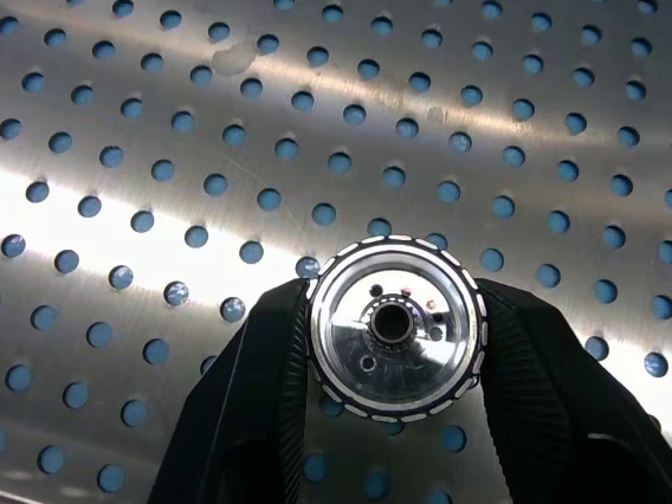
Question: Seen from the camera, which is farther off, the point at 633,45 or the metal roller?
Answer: the point at 633,45

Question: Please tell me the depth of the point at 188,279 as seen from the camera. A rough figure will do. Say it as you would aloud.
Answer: thirteen centimetres

